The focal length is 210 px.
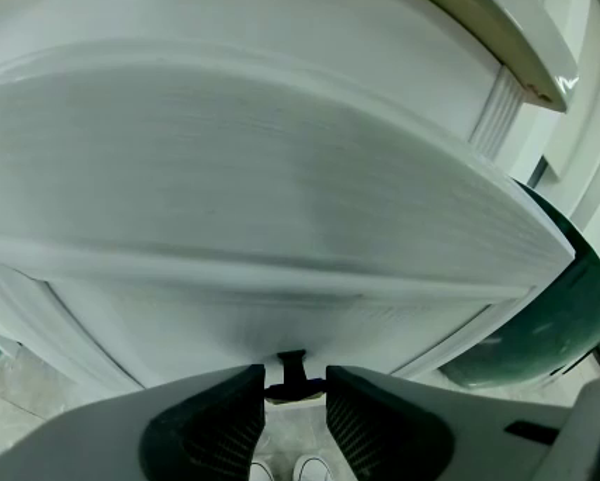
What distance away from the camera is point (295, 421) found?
1.300 feet

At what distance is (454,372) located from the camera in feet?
1.878

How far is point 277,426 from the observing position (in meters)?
0.379

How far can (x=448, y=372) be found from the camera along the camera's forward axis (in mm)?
585

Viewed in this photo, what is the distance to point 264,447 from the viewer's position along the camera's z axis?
0.338 meters

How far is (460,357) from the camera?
0.574 m

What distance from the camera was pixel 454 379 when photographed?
0.566m
